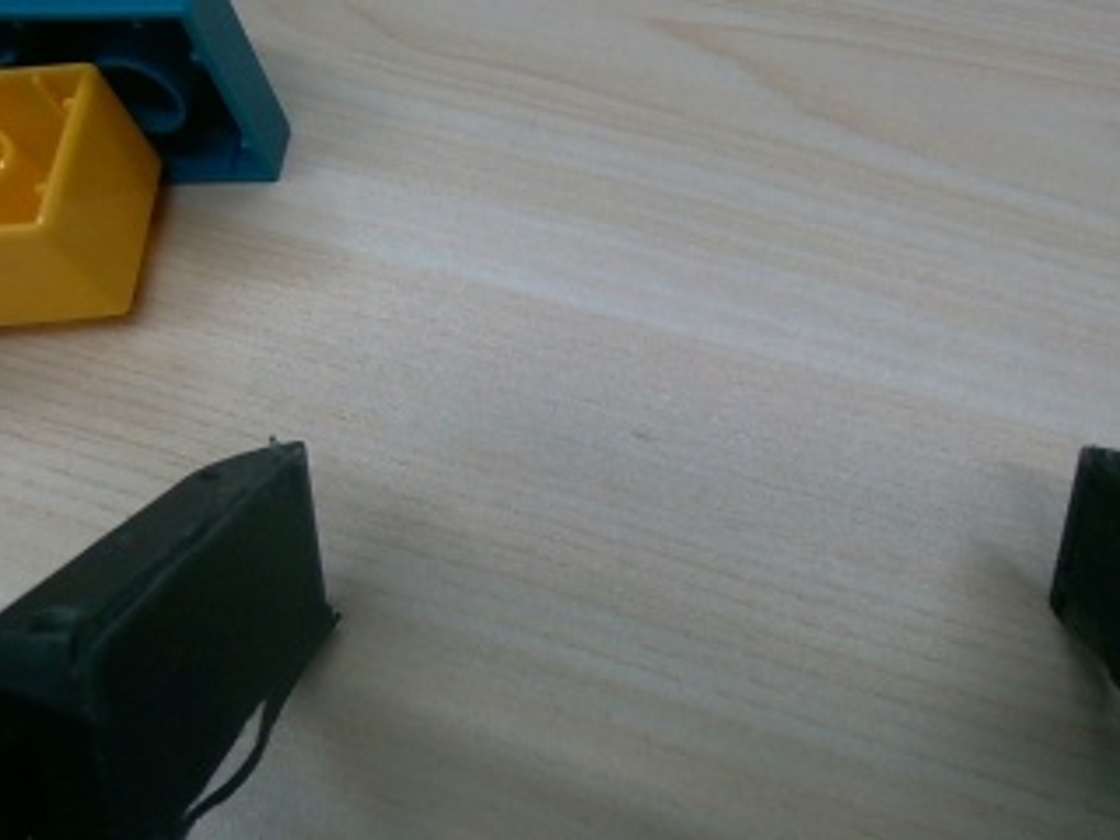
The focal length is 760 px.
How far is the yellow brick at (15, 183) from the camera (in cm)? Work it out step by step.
Actual span ≈ 3.5 cm
Edges: (9, 72), (24, 323)
Span in pixels = √((24 − 9)² + (323 − 72)²) = 251 px
Distance from the camera = focal length × actual span ÷ span in pixels = 760 × 3.5 ÷ 251 = 10.6 cm
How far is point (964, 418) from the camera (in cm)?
10.8
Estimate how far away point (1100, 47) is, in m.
0.145
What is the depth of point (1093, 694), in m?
0.091
